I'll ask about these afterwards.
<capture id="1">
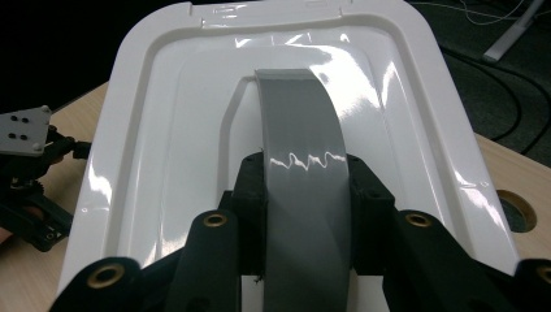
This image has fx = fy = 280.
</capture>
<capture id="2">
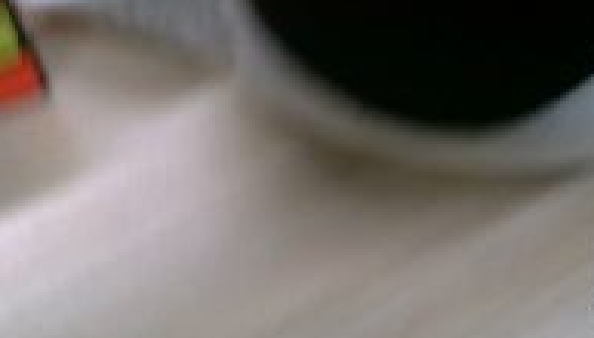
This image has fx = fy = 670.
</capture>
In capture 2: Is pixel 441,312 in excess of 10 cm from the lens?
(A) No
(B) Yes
B

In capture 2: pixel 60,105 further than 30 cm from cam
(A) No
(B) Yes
A

